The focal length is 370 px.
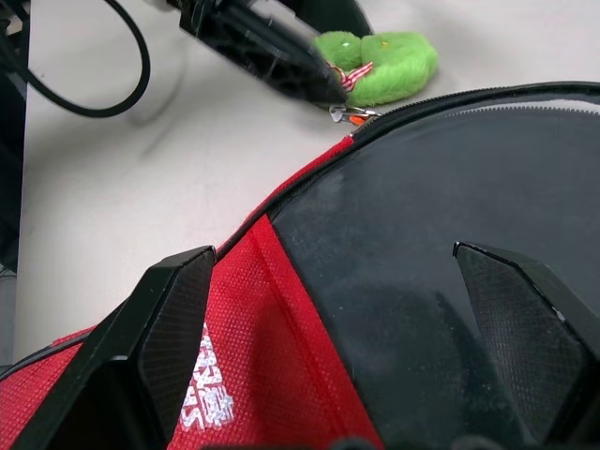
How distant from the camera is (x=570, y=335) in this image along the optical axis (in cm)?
6.2

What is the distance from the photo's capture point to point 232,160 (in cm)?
20.3

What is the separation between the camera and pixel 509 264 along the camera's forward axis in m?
0.080

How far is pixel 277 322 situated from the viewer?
0.125 metres

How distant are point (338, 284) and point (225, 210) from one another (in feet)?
0.266

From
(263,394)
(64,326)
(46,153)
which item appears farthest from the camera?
(46,153)

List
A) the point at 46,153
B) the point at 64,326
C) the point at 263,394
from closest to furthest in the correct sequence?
1. the point at 263,394
2. the point at 64,326
3. the point at 46,153

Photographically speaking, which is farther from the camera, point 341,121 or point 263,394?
point 341,121

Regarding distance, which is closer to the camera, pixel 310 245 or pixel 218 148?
pixel 310 245

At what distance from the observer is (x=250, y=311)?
12.8cm

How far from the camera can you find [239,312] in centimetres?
12.8

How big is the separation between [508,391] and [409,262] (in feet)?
0.192

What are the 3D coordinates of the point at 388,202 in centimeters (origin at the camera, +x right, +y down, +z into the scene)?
(3.7, -0.9, 14.8)

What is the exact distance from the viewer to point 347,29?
232 millimetres

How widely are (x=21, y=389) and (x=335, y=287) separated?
11.5cm

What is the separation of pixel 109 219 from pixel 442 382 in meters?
0.174

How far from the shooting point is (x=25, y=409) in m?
0.120

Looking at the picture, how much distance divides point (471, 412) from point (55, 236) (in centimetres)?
20.2

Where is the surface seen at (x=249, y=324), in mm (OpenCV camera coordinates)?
(-15, 34, 125)

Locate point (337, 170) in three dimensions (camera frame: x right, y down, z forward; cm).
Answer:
(1.9, -2.5, 17.2)

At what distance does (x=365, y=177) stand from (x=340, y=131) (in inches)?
1.85

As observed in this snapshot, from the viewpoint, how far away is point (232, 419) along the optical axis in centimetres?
10.8

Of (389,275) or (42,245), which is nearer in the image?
(389,275)
